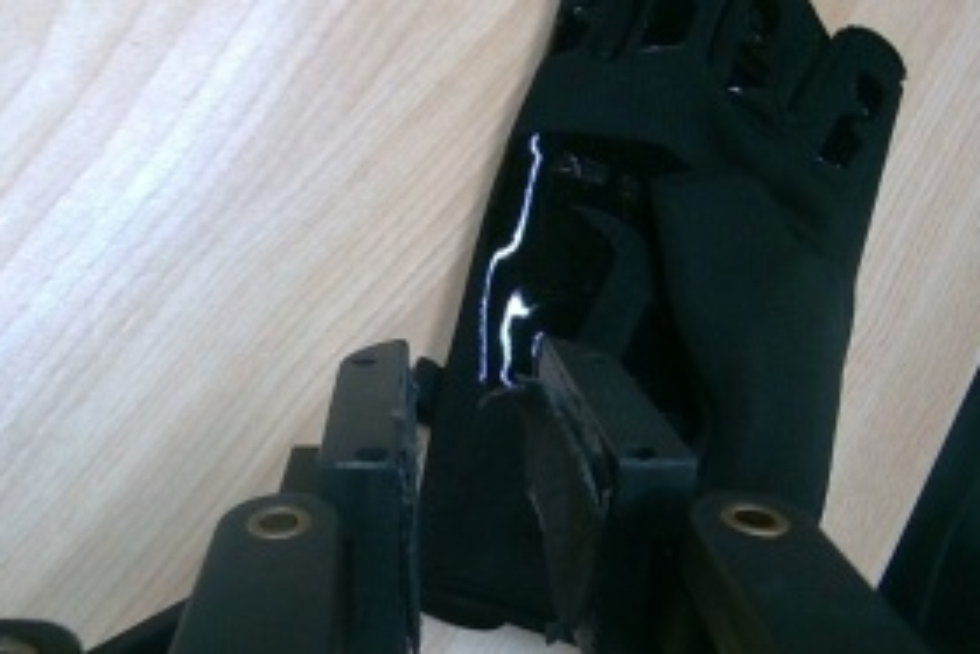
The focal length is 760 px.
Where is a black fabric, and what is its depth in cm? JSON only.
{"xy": [673, 229], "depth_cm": 17.7}
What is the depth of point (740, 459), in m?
0.164
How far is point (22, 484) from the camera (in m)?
0.153
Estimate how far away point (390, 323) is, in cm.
17.6
